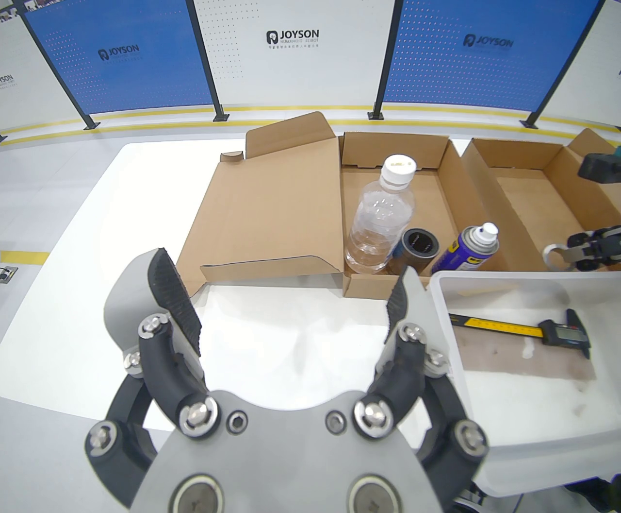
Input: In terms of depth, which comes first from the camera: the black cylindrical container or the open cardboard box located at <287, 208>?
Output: black cylindrical container
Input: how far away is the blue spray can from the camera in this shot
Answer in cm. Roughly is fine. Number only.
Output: 27
